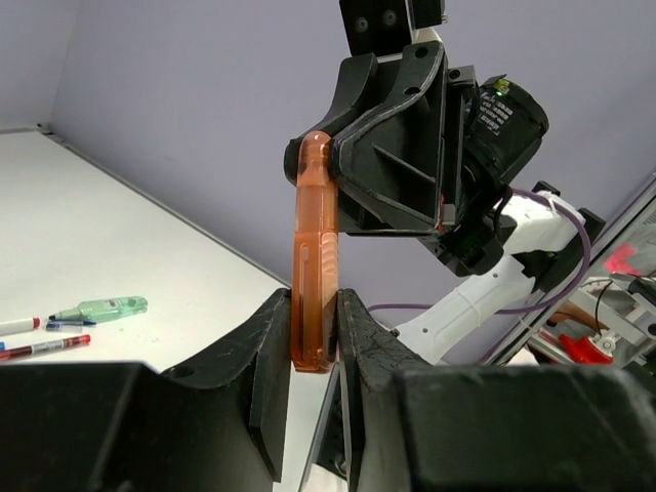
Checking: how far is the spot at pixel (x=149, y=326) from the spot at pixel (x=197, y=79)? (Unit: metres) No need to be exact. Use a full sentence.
The spot at pixel (x=149, y=326) and the spot at pixel (x=197, y=79) sit about 0.47 m from each other.
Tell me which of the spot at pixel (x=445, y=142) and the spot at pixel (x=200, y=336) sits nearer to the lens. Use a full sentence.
Looking at the spot at pixel (x=445, y=142) and the spot at pixel (x=200, y=336), the camera sits closer to the spot at pixel (x=445, y=142).
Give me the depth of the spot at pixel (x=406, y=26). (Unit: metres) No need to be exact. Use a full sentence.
Seen from the camera, the spot at pixel (x=406, y=26) lies at a depth of 0.23 m.
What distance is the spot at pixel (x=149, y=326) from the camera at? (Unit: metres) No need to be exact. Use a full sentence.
The z-distance from the camera to the spot at pixel (x=149, y=326) is 0.52 m.
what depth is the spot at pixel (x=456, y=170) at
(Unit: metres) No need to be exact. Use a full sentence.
The spot at pixel (x=456, y=170) has a depth from the camera of 0.21 m.
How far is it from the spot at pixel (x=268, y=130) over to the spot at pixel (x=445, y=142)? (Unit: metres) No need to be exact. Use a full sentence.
distance from the spot at pixel (x=268, y=130) to the spot at pixel (x=445, y=142) is roughly 0.58 m
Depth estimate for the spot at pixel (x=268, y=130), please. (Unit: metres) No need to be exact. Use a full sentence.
In camera coordinates, the spot at pixel (x=268, y=130) has a depth of 0.74 m.
